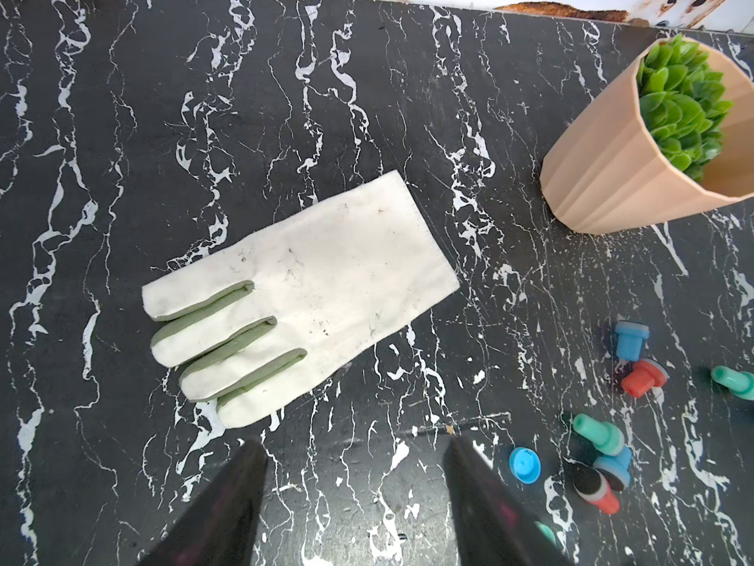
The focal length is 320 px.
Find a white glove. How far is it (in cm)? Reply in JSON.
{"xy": [329, 279], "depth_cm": 28.4}
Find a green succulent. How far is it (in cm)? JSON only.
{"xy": [684, 111], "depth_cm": 24.0}
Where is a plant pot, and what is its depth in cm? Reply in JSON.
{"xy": [612, 185], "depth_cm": 27.1}
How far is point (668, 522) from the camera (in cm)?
30.1
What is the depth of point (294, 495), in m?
0.252
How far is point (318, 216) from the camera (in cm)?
29.4
